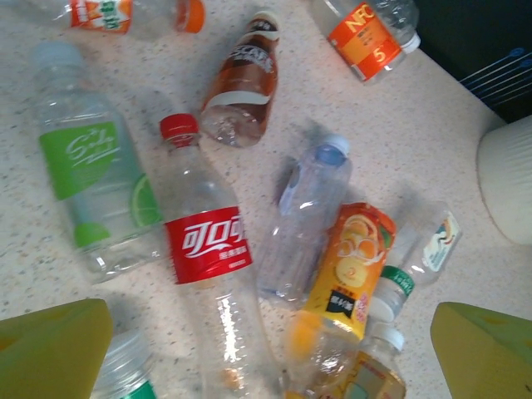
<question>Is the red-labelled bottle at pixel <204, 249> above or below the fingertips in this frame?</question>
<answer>above</answer>
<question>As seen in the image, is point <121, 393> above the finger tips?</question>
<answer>no</answer>
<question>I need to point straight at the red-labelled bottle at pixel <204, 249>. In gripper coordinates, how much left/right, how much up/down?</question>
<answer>left 4.6 cm, down 5.9 cm</answer>
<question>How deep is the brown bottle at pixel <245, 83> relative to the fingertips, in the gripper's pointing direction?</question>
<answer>about 21.2 cm</answer>
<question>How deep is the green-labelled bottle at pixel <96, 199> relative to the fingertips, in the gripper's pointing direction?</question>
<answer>about 10.4 cm</answer>
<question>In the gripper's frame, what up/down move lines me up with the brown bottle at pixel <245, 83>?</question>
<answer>up 3.7 cm</answer>
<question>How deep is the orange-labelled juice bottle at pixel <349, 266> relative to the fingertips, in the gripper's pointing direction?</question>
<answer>about 16.8 cm</answer>
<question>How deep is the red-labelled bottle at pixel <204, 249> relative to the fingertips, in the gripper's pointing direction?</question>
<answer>about 11.4 cm</answer>
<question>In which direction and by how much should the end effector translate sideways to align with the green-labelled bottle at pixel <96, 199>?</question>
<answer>left 10.6 cm</answer>
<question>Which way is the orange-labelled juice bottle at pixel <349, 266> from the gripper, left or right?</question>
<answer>right</answer>
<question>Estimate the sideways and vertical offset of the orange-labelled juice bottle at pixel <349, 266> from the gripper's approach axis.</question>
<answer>right 7.2 cm, down 11.6 cm</answer>
